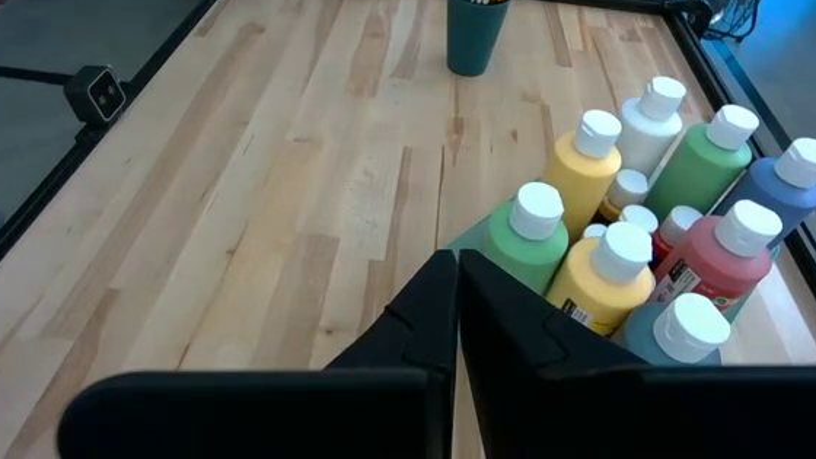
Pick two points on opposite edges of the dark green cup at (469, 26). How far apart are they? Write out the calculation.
True size ≈ 6.6 cm
Edge pixels: (448, 26), (501, 26)
Size in pixels = 501 − 448 = 53 px
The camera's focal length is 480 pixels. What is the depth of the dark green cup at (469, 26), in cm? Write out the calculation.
Depth = focal length × true size ÷ size in pixels = 480 × 6.6 ÷ 53 = 59.8 cm
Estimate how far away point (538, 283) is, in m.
0.289
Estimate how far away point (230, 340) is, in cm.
36.4
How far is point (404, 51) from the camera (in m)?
0.661
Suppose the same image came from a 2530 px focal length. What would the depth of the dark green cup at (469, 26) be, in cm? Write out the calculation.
Depth = focal length × true size ÷ size in pixels = 2530 × 6.6 ÷ 53 = 315.1 cm
